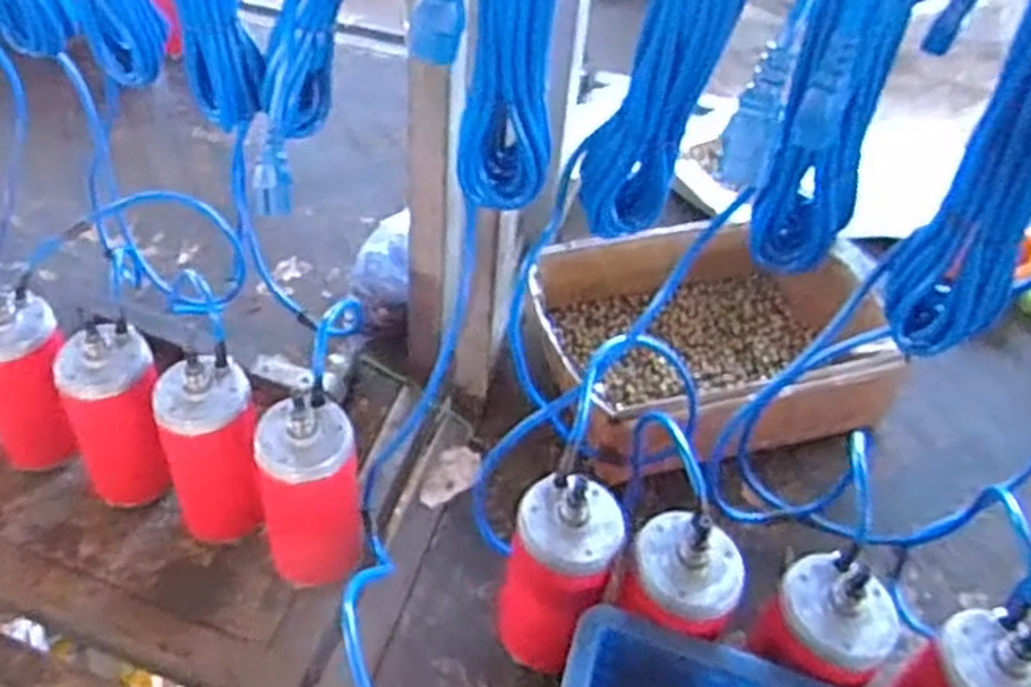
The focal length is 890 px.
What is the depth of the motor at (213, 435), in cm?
76.2
